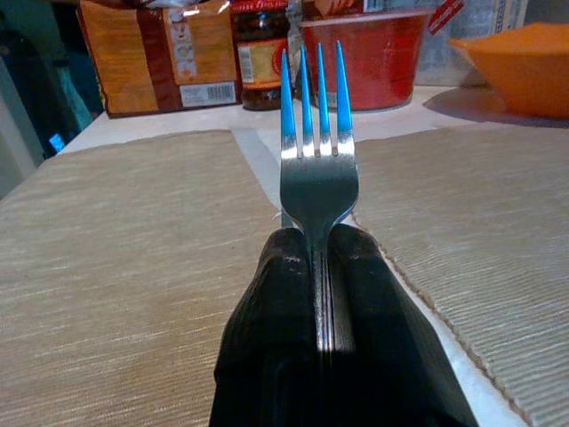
**What depth does the camera see the surface at x=475, y=177 at?**
About 20.5 centimeters.

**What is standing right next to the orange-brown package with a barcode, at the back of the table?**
A dark jar with a red lid and a label stands right next to it.

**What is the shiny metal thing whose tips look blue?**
It is a fork.

**Give the depth of the surface at x=148, y=386 relative to the camera.**
About 10.7 centimeters.

**Work out how far the silver fork at x=316, y=169 is from the camera's viewpoint.**
About 12.2 centimeters.

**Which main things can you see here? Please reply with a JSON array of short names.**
["fork", "black gripper fingers", "brown woven mats", "orange-brown package", "jar", "red tub", "orange bowl"]

